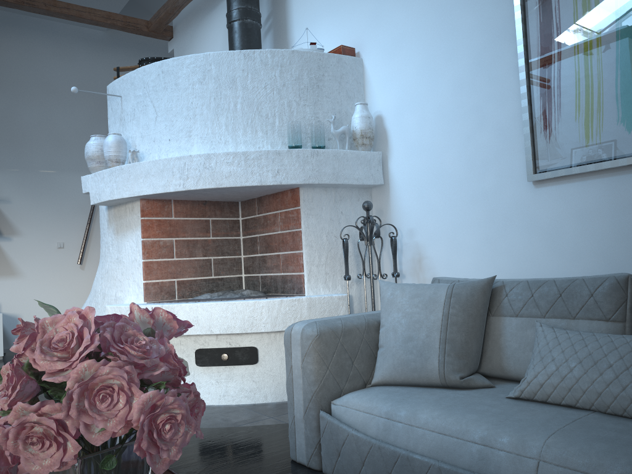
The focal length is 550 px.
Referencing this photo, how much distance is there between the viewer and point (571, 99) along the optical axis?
266cm

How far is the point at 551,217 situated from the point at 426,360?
1.14m

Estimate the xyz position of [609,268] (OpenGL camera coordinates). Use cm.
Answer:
(137, -15, -256)

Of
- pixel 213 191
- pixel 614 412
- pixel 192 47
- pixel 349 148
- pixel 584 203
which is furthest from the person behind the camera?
pixel 192 47

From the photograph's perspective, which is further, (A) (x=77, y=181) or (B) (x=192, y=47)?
(A) (x=77, y=181)

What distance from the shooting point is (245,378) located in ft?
11.5

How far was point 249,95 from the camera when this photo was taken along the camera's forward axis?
3615 millimetres

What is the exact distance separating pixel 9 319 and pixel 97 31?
13.1ft

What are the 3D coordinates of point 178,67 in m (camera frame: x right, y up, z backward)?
(-0.93, 1.14, -3.69)

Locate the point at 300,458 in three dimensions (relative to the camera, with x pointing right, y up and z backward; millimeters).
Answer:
(-67, -951, -2345)

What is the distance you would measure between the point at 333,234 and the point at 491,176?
110 cm

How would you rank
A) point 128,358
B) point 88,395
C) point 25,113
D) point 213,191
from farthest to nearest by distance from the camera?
1. point 25,113
2. point 213,191
3. point 128,358
4. point 88,395

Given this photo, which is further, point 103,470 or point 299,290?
point 299,290

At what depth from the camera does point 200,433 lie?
2.02 feet

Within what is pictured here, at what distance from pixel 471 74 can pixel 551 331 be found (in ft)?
5.75

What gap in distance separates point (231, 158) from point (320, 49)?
107cm

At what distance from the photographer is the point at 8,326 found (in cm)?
664

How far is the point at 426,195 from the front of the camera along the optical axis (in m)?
3.45

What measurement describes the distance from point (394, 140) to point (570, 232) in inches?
53.7

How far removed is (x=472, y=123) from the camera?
3.17 meters

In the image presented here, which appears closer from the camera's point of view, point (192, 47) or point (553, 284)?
point (553, 284)

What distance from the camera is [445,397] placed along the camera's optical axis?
2.03 meters

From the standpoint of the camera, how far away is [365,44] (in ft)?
12.7
